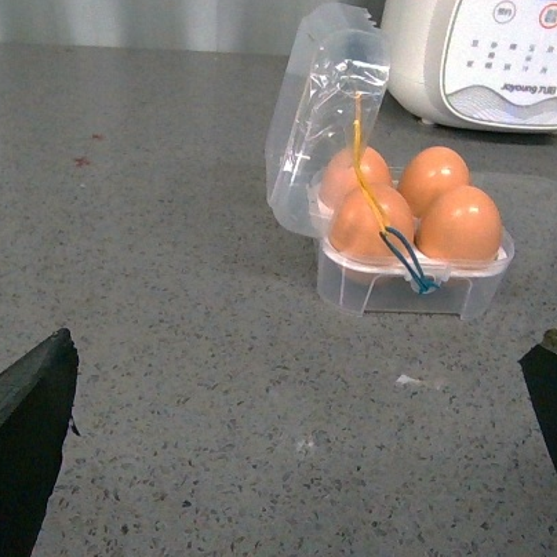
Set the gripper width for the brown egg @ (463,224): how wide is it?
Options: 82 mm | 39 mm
39 mm
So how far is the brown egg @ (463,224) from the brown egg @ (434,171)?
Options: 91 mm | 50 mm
50 mm
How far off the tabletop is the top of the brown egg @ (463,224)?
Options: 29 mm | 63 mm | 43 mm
63 mm
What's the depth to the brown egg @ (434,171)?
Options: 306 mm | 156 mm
306 mm
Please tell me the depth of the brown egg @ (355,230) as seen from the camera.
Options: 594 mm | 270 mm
270 mm
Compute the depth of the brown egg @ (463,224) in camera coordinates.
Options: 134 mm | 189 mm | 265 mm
265 mm
